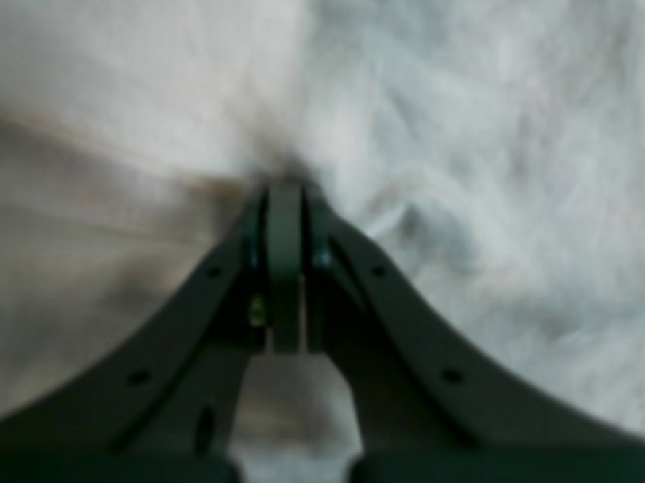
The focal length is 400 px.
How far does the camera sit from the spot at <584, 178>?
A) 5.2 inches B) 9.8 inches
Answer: A
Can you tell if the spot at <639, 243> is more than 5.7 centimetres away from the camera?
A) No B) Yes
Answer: B
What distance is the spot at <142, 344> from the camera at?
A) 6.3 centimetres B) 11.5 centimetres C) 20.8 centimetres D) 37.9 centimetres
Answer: A
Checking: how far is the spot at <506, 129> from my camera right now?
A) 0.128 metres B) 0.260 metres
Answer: A
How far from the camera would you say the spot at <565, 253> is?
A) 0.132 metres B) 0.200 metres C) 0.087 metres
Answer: A
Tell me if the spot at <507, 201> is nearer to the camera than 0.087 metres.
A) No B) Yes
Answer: A
